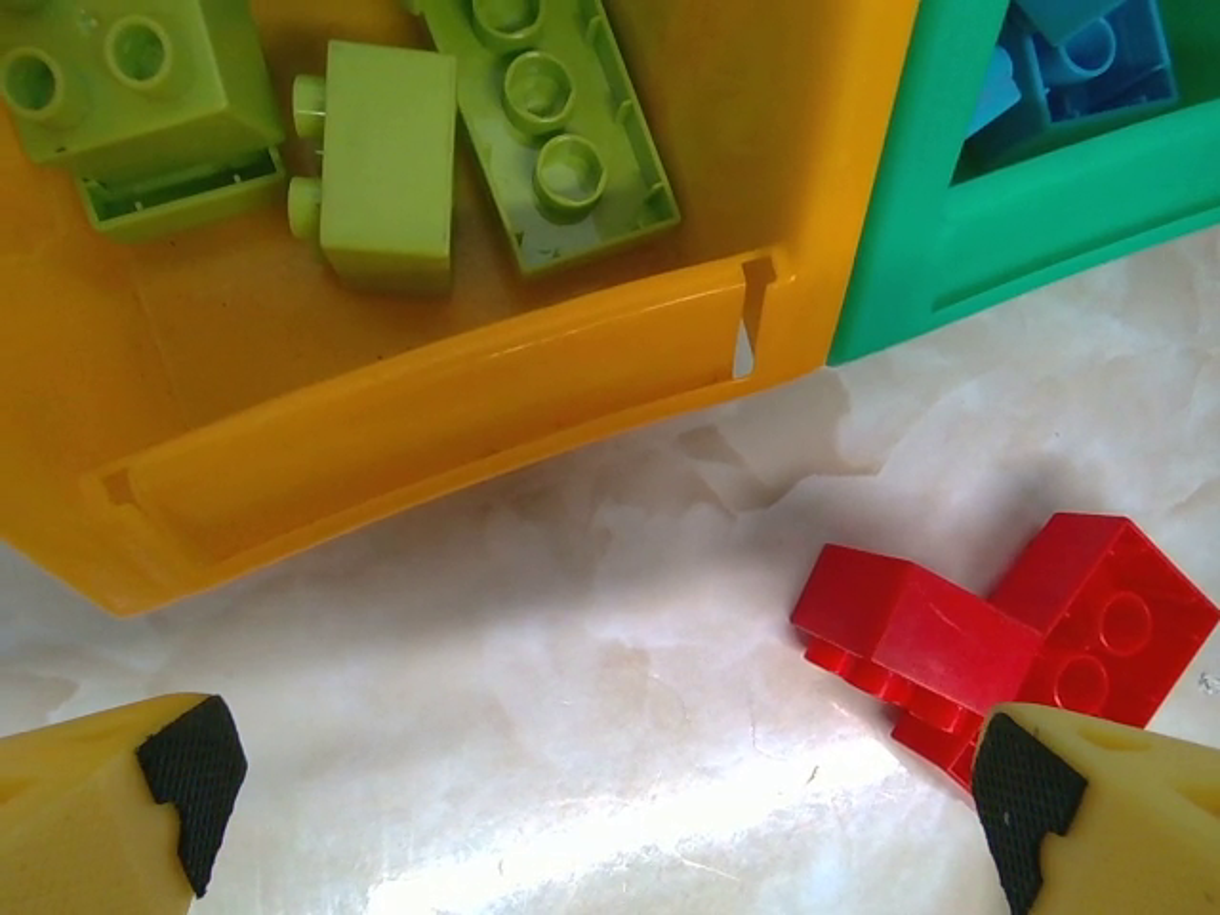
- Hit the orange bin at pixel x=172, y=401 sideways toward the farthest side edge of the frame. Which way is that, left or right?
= right
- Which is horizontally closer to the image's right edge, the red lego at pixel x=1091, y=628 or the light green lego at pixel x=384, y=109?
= the red lego
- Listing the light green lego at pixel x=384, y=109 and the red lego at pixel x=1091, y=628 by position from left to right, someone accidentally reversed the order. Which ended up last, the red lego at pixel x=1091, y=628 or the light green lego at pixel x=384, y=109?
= the light green lego
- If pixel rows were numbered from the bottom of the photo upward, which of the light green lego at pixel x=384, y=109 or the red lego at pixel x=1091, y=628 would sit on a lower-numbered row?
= the red lego
